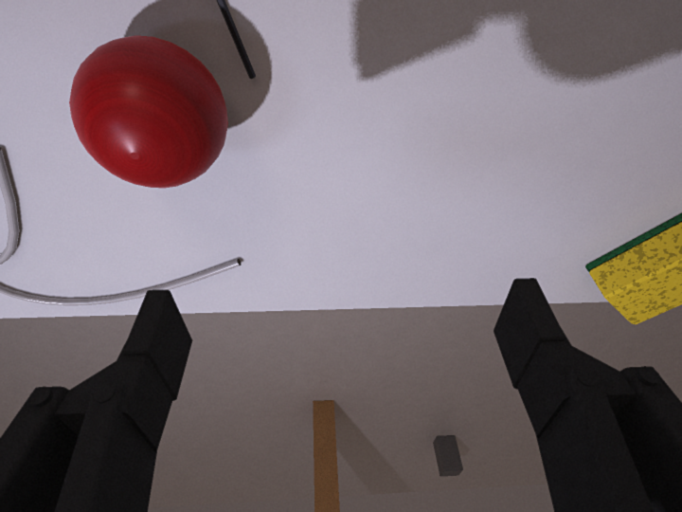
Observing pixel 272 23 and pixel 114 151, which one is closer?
pixel 114 151

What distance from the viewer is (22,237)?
0.943 feet

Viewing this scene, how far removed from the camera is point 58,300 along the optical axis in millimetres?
333

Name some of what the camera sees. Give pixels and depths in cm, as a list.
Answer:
- sponge [643, 272]: 31.1 cm
- ball [149, 112]: 16.5 cm

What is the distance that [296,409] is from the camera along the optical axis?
2.582 meters

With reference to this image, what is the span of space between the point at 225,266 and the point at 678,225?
0.338 meters

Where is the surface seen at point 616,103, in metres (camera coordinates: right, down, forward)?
(0.161, -0.089, 0.243)

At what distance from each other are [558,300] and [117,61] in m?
0.380

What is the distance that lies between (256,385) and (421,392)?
0.990 m

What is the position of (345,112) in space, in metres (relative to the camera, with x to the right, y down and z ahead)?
(0.002, -0.081, 0.236)

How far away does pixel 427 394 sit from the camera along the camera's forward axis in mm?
2554

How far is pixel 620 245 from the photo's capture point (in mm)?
333

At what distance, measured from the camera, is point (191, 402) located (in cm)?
242.6

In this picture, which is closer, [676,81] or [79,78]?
[79,78]

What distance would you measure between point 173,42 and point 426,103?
13.5 cm

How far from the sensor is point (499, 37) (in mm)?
212

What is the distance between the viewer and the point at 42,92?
8.55 inches

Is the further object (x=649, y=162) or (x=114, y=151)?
(x=649, y=162)
